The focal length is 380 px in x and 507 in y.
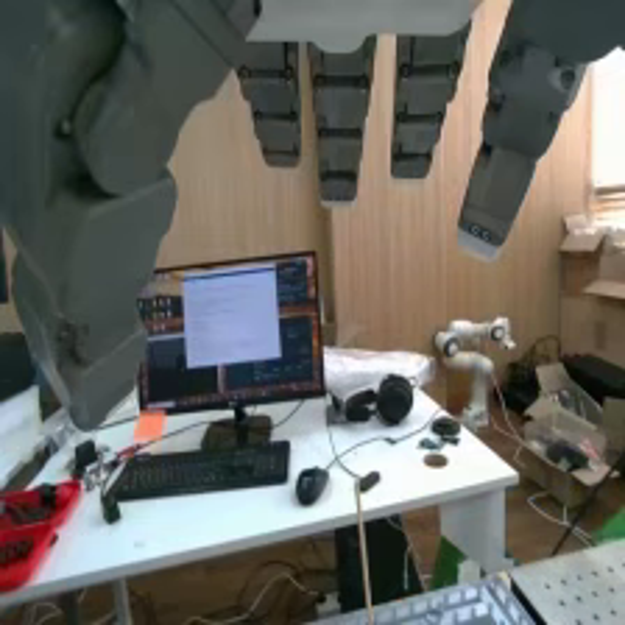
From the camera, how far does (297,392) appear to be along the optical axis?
1091 mm

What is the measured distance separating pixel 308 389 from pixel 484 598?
0.650m

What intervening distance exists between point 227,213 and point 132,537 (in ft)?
6.864

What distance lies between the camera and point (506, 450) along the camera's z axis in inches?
96.58

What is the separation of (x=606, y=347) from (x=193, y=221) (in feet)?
9.653

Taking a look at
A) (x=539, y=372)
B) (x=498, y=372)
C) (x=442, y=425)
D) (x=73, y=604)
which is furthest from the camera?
(x=498, y=372)

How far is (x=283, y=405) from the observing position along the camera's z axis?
1.277m

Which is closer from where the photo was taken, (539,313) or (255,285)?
(255,285)

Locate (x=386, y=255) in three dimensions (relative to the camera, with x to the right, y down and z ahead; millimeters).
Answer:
(478, -288, 2620)

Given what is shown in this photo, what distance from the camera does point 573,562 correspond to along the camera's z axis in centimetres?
53.9

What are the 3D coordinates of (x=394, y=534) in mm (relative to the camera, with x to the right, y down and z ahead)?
(234, 502, 1136)

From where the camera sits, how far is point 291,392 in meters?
1.091

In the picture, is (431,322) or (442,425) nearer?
(442,425)

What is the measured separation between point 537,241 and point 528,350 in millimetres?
633

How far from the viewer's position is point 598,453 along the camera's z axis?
6.423 ft

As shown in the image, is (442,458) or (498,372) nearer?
(442,458)

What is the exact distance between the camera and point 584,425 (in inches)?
79.90

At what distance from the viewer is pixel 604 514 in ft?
6.129

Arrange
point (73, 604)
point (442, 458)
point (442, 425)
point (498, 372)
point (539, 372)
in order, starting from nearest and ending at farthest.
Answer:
1. point (442, 458)
2. point (442, 425)
3. point (73, 604)
4. point (539, 372)
5. point (498, 372)

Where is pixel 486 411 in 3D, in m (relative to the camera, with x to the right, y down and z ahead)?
(1.195, 0.531, 2.671)

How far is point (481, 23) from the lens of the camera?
8.764 ft

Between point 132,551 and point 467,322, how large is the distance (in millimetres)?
2389

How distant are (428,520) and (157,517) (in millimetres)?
1556
